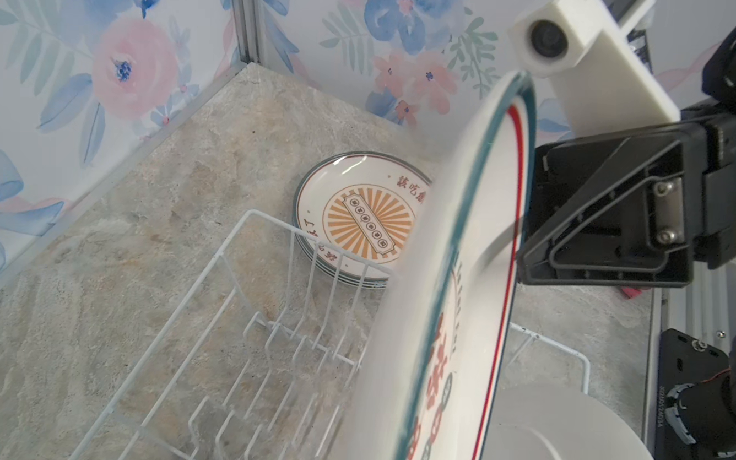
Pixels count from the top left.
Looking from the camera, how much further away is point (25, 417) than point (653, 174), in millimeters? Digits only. 134
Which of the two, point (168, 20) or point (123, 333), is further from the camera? point (168, 20)
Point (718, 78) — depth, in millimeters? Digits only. 226
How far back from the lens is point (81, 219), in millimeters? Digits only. 450
